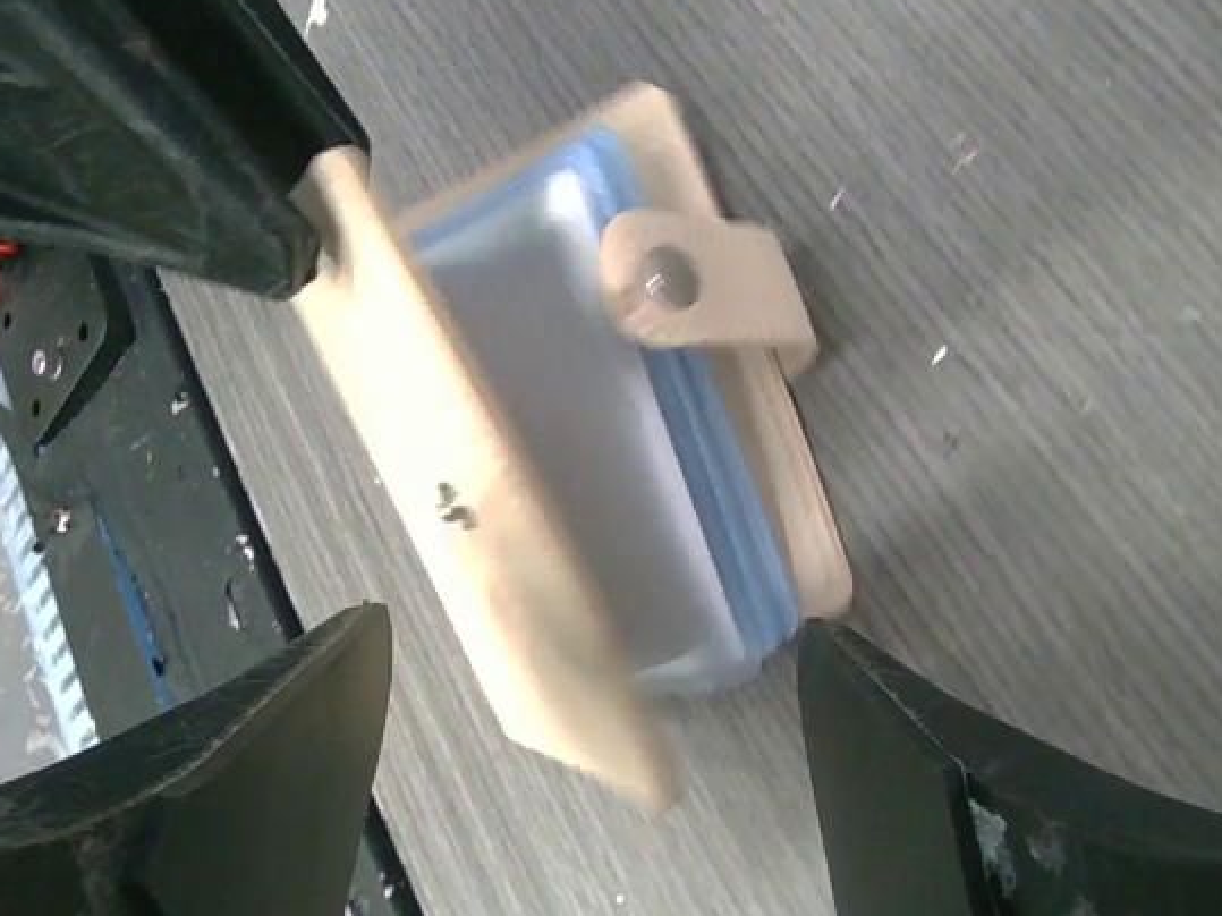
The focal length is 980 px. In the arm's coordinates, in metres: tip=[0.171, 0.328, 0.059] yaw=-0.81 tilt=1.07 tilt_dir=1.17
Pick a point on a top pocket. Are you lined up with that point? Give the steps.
Top pocket: at (588, 406)
Going straight down, the gripper lands at: (584, 633)
Gap right in the picture: about -0.007 m
Gap up in the picture: about 0.037 m
Picture right, in the arm's axes = (cos(yaw), sin(yaw)) = (cos(-0.81), sin(-0.81)) = (0.689, -0.724)
Picture up, in the arm's axes = (-sin(yaw), cos(yaw)) = (0.724, 0.689)
Move = gap right * picture right + gap up * picture up = -0.007 * (0.689, -0.724) + 0.037 * (0.724, 0.689) = (0.022, 0.031) m
Goal = tip + move = (0.171, 0.328) + (0.022, 0.031) = (0.193, 0.359) m
Length of the move = sqrt(0.022^2 + 0.031^2) = 0.038 m
Lined up (within 0.02 m)? 0.038 >= 0.02, so no
